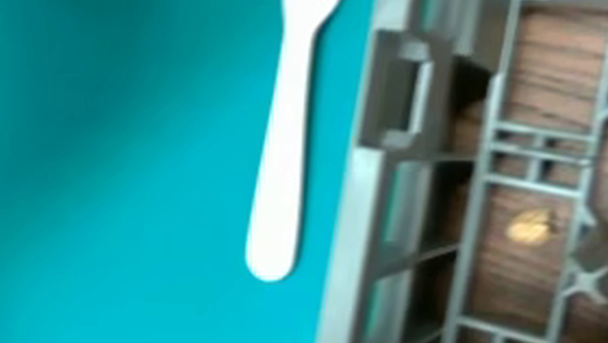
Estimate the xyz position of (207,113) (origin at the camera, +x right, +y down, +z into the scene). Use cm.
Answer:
(-4.2, -2.5, 31.8)

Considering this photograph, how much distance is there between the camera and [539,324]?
0.247m

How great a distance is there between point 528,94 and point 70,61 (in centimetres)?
22.3

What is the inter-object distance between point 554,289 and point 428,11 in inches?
4.58

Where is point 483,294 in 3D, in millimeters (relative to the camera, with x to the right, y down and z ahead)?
(67, 46, 257)

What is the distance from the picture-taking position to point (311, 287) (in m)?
0.294

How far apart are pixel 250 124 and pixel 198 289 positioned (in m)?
0.080

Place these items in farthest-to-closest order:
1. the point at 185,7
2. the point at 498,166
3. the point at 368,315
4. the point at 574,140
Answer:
the point at 185,7 → the point at 498,166 → the point at 574,140 → the point at 368,315

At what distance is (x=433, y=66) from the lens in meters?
0.192

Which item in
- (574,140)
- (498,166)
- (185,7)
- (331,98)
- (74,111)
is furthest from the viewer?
(74,111)

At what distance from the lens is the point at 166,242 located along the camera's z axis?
33.0cm

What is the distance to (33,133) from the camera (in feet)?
1.212

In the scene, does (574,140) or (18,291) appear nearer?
(574,140)

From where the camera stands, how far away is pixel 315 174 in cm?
29.1

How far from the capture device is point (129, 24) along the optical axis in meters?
0.338

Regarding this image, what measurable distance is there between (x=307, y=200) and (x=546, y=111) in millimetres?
102

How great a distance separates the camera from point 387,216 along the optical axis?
19.1cm

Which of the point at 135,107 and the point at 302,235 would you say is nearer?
the point at 302,235

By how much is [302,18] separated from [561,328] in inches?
6.07

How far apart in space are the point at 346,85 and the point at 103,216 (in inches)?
5.61

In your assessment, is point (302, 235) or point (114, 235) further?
point (114, 235)

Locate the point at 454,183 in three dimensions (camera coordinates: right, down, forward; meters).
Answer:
(0.056, 0.005, 0.257)

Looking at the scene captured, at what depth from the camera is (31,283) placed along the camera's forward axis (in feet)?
1.226
